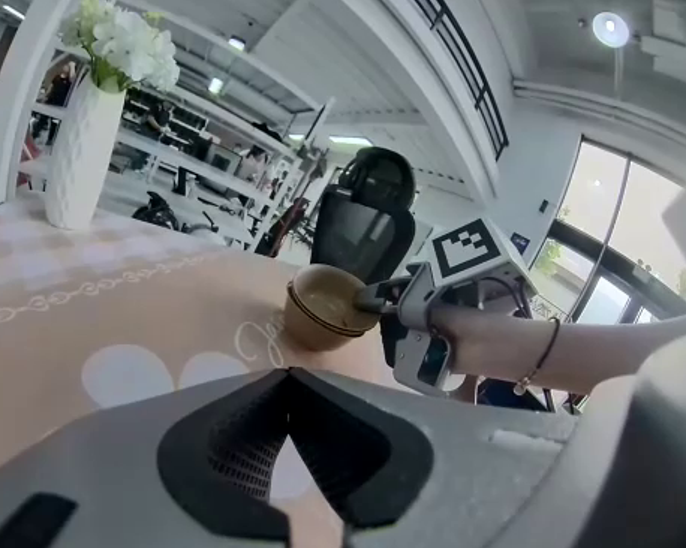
Operator: i need the depth for the spot at (90, 382)
A) 3.2 in
B) 5.5 in
Robot: A) 3.2 in
Operator: Estimate the distance from the camera to the spot at (181, 249).
A) 11.3 in
B) 5.2 in
C) 1.1 in
D) 2.4 in
Robot: A) 11.3 in
Operator: is the spot at (93, 297) behind the spot at (261, 71) depth-wise
A) No
B) Yes
Robot: A) No
Operator: What is the distance between the spot at (261, 71) and the spot at (90, 382), measured point to point?
A) 70.9 in
B) 146.4 in
C) 34.3 in
Robot: A) 70.9 in
Operator: Work out how much farther the spot at (217, 135) lies from the camera than the spot at (393, 169) does.
A) 207.1 in
B) 67.9 in
C) 98.5 in
D) 142.8 in
Robot: D) 142.8 in
Operator: i need the depth for the spot at (167, 66)
A) 5.2 in
B) 7.4 in
Robot: A) 5.2 in
Operator: How far is the spot at (167, 66) to the spot at (93, 297)?
A) 9.9 in
B) 21.5 in
Robot: A) 9.9 in
